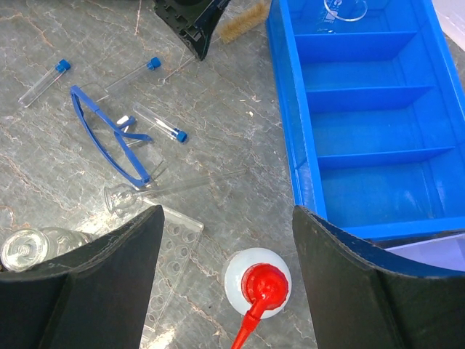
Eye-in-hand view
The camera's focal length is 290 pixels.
Q: Which way is the thin brush seen at (252, 17) from the gripper, left or right?
A: Right.
Q: How far left or right of the fingertips is the blue bin seen at (370, 92)?
A: 17.8 centimeters to the right.
Q: remaining fingertip advance to the blue bin seen at (370, 92)?
A: 22.5 centimeters.
